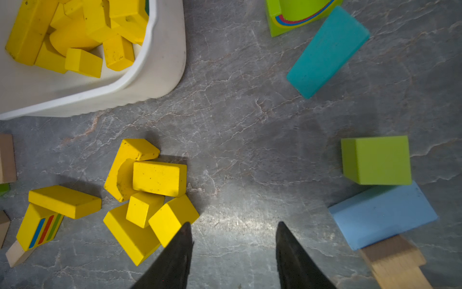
Operator: Which side would I find the green cube at pixel (378, 160) on relative to my fingers, left or right?
1. right
2. left
Robot: 1
Operator: Which side would I find the teal block at pixel (327, 52) on relative to my fingers, left or right?
1. right
2. left
Robot: 1
Operator: Which side would I find the light blue slab at pixel (382, 215) on relative to my fingers, left or right?
1. right
2. left
Robot: 1
Operator: Would the hand remain short of the light blue slab at pixel (382, 215) following a 0.01 metres forward move along its axis?
1. Yes
2. No
Robot: 1
Operator: Along the gripper's pointing direction, how far is the fingertip plane from the green cube at pixel (378, 160)?
1. 0.140 metres
2. 0.065 metres
3. 0.030 metres
Robot: 3
Operator: Report the distance the teal block at pixel (327, 52) lies ahead of the fingertips along the gripper's heading.
1. 0.074 metres
2. 0.131 metres
3. 0.232 metres
4. 0.412 metres
Robot: 1
